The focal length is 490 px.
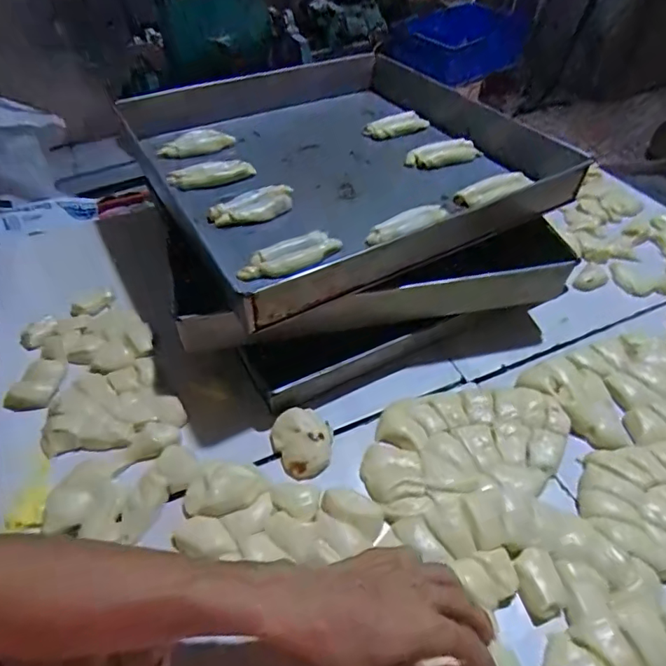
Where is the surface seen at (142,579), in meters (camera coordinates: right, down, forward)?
(-0.121, 0.156, 0.315)

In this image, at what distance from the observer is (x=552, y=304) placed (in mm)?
658

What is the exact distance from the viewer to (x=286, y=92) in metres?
0.786

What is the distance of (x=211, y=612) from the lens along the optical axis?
0.316 metres

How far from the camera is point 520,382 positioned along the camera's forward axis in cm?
56.4

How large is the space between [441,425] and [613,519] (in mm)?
165

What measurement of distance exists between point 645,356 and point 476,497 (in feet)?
0.943

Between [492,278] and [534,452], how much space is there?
0.595 feet

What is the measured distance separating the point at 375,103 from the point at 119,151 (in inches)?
59.08

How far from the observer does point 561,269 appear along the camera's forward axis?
1.827ft

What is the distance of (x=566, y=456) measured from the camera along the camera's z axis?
50.5cm

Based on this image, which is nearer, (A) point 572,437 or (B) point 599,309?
(A) point 572,437

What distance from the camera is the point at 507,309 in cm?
58.7

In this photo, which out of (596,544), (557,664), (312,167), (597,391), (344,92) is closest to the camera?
(557,664)

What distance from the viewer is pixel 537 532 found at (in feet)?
1.481

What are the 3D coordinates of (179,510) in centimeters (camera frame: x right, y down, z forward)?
(-14.1, 16.1, 45.2)

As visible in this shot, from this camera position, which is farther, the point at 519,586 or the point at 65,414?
the point at 65,414

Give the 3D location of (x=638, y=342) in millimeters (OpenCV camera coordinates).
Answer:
(359, 10, 606)

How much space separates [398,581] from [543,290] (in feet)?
1.221

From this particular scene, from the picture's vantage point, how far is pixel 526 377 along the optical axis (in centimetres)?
56.5

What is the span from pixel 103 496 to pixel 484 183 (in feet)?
1.805

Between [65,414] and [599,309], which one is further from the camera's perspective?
[599,309]

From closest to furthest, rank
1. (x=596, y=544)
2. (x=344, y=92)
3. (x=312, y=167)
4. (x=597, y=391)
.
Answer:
(x=596, y=544) → (x=597, y=391) → (x=312, y=167) → (x=344, y=92)
